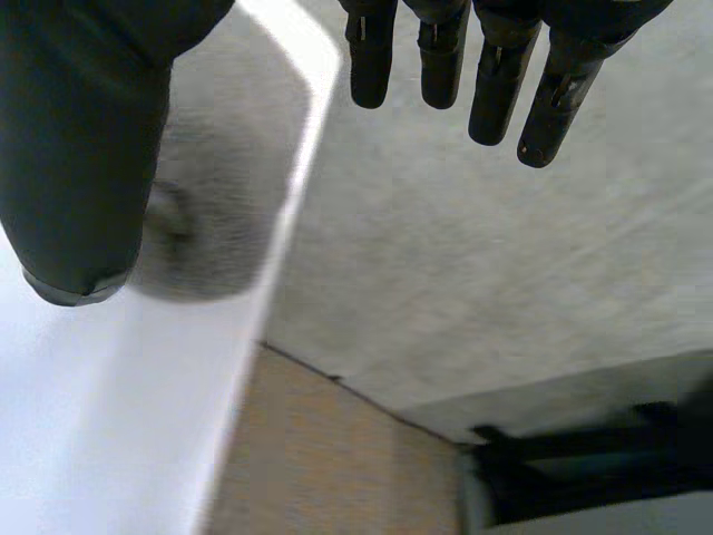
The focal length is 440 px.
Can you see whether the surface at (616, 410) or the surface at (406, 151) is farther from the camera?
surface at (616, 410)
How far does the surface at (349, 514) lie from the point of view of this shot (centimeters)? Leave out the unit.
100.4
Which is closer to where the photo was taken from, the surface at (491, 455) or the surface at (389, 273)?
surface at (389, 273)
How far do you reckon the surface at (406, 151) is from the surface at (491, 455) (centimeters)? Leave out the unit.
103.0
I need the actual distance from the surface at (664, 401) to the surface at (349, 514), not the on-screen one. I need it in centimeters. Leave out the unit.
81.0
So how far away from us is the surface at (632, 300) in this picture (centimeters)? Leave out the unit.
83.2
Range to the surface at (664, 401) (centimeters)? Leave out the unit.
106.4
